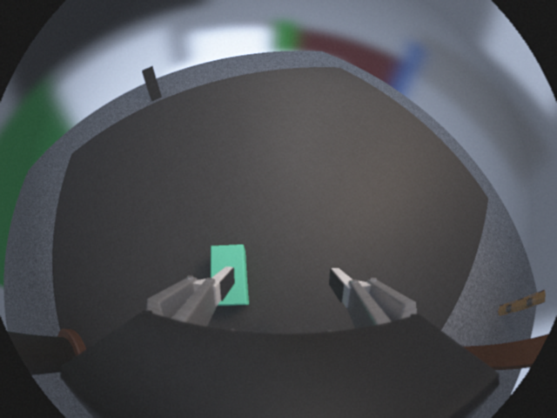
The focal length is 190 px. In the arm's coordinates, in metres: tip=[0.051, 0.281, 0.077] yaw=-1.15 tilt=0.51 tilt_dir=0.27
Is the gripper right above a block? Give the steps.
Block: pixel (237, 261)
Spot straight below the gripper: (277, 285)
Gap right in the picture ≈ -0.047 m
Gap up in the picture ≈ 0.021 m
Picture right, in the arm's axes = (cos(yaw), sin(yaw)) = (cos(-1.15), sin(-1.15)) = (0.408, -0.913)
Picture up, in the arm's axes = (-sin(yaw), cos(yaw)) = (0.913, 0.408)
Move = gap right × picture right + gap up × picture up = -0.047 × (0.408, -0.913) + 0.021 × (0.913, 0.408) = (0.000, 0.051) m
New position = tip + move = (0.051, 0.281) + (0.000, 0.051) = (0.051, 0.332) m
Length of the move = √(0.000² + 0.051²) = 0.051 m
Lined up (within 0.02 m)? 0.051 ≥ 0.02, so no
